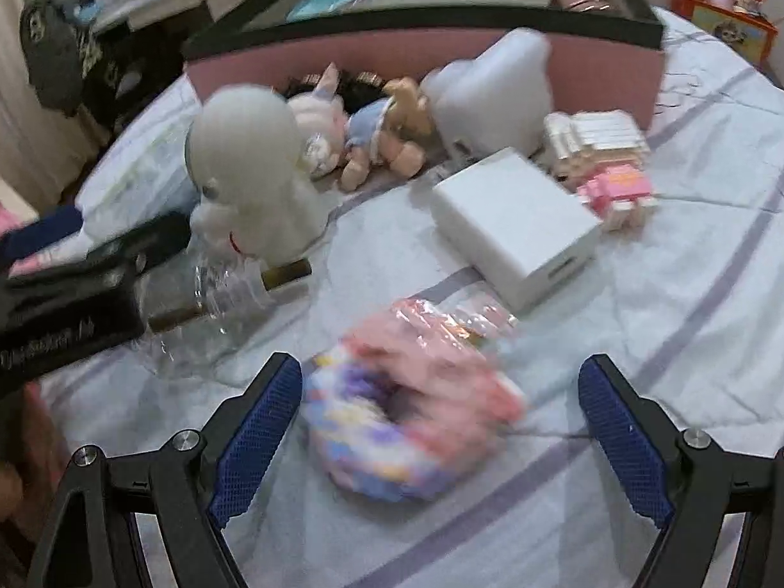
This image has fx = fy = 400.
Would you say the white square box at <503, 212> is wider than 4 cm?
yes

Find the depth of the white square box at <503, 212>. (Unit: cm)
Somewhere near 12.9 cm.

